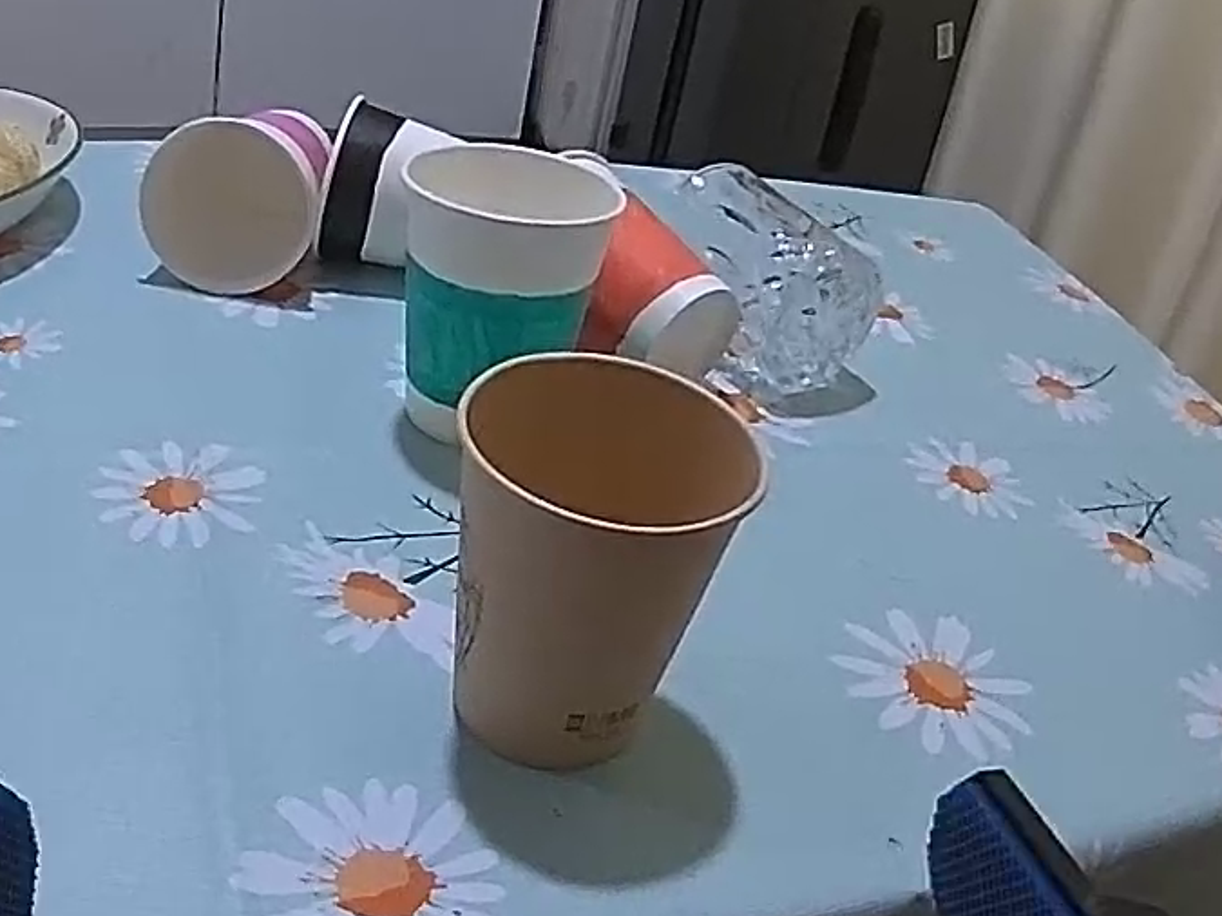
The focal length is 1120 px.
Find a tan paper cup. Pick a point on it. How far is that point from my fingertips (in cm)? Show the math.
Where the fingertips would meet: pixel (489, 770), depth ≈ 13.1 cm
Tan paper cup: pixel (598, 582), depth ≈ 23.8 cm
Forward = object depth - fingertip depth = 23.8 - 13.1 = 10.7 cm
Right of the fingertips ≈ 2.3 cm
Down from the fingertips ≈ -1.3 cm
Straight-line distance = √(forward² + right² + down²) = √(10.7² + 2.3² + (-1.3)²) = 11.0 cm
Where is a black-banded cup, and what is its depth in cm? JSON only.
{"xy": [368, 183], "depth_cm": 46.4}
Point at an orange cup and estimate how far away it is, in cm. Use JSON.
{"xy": [658, 292], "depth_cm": 41.3}
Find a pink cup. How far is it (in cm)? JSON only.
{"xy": [236, 201], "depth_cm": 44.8}
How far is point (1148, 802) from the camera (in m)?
0.295
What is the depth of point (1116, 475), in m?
0.459
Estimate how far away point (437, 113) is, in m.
1.764
